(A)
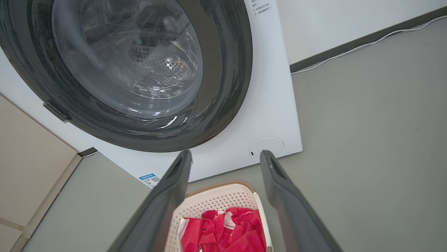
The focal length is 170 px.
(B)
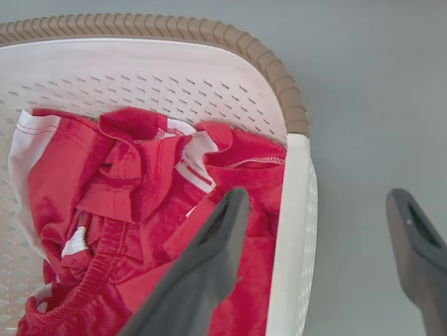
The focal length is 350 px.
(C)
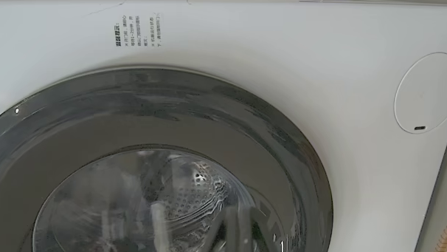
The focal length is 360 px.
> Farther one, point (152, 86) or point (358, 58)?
point (358, 58)
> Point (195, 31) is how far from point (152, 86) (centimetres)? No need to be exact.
7 cm
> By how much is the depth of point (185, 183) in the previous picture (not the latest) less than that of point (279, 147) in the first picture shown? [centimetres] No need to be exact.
28 cm
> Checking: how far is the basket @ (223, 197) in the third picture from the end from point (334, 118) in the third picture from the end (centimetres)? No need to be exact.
47 cm
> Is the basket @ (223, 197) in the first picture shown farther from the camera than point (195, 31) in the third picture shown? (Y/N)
Y
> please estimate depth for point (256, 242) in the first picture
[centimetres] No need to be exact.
37 cm
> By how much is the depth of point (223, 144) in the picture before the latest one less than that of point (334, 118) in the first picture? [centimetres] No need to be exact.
35 cm
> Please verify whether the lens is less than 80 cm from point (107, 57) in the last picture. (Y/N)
Y
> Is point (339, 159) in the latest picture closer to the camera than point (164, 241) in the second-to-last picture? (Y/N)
N
